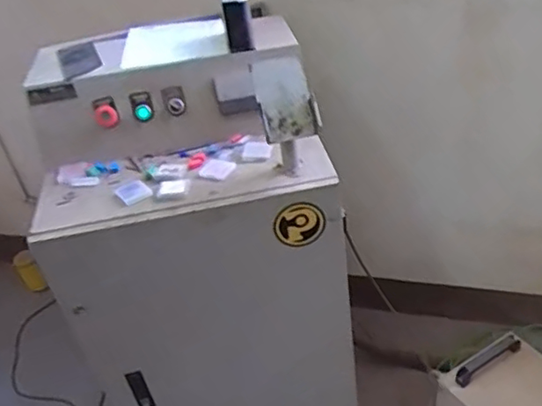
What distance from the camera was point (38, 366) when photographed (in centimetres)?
200.9

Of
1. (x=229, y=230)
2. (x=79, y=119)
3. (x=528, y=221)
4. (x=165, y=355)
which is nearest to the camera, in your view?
(x=229, y=230)

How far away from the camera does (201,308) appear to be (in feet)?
4.270

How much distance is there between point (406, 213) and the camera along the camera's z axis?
1867 millimetres

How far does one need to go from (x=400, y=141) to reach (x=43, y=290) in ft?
4.898

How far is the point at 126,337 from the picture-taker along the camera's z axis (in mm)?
1348

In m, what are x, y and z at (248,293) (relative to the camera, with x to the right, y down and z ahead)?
(-0.048, 0.200, 1.285)

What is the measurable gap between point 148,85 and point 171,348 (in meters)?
0.593

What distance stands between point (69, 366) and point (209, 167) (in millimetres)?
1117

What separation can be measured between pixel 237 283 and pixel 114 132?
40.1cm

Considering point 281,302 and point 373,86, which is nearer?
point 281,302

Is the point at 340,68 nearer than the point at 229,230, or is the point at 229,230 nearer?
the point at 229,230

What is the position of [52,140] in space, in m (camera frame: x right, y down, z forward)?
(-0.470, -0.131, 1.355)

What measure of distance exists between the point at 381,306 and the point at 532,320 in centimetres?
52.5

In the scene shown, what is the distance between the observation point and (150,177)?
1165 millimetres

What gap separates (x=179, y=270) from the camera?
121.7 centimetres

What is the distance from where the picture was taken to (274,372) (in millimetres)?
1446

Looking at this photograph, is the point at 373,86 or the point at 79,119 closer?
the point at 79,119

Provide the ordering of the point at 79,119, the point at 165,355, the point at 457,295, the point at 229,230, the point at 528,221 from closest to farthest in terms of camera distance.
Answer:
the point at 229,230 < the point at 79,119 < the point at 165,355 < the point at 528,221 < the point at 457,295

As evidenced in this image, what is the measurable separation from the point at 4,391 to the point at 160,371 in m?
0.907

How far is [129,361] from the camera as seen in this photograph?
1384 mm

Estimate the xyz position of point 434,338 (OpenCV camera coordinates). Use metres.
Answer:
(0.589, 0.490, 2.022)

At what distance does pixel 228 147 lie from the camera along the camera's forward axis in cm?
121.1
